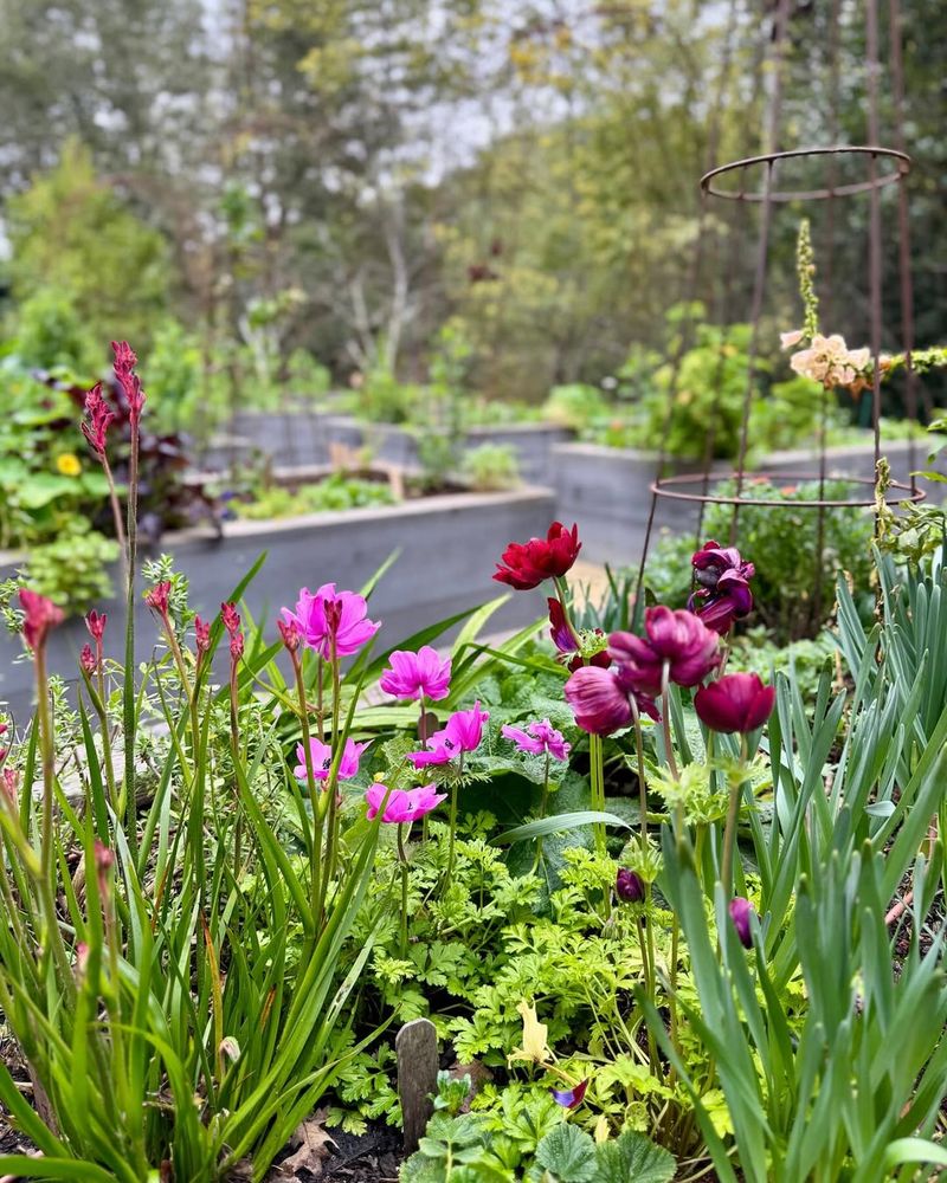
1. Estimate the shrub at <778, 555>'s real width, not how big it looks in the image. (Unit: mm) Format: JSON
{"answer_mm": 374}
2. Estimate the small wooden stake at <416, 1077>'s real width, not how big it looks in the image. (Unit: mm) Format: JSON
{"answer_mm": 31}
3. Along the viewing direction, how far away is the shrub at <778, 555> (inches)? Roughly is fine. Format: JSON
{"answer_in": 91}
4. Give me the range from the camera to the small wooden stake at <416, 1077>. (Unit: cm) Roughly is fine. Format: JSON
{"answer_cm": 110}
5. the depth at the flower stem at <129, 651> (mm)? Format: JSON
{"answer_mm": 1104}
